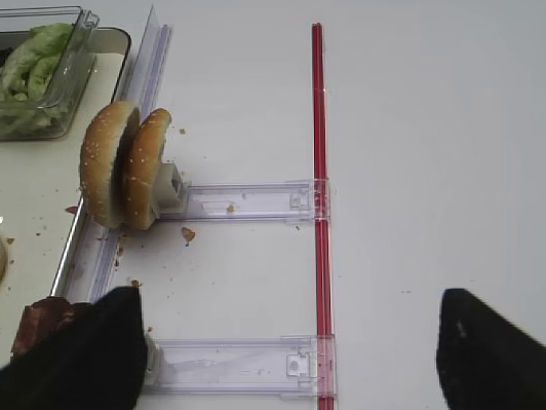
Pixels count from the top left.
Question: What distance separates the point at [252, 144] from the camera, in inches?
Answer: 17.6

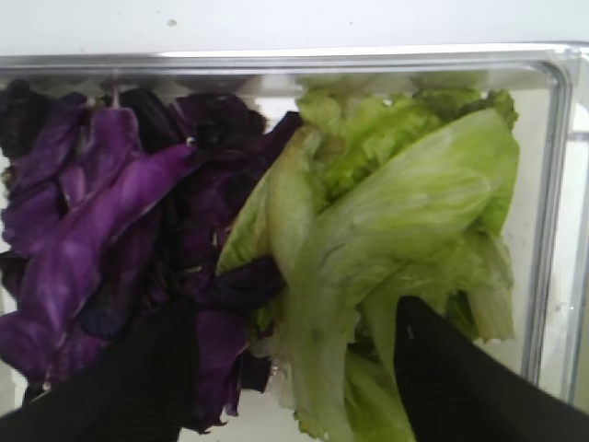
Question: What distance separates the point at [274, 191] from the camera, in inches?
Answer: 5.8

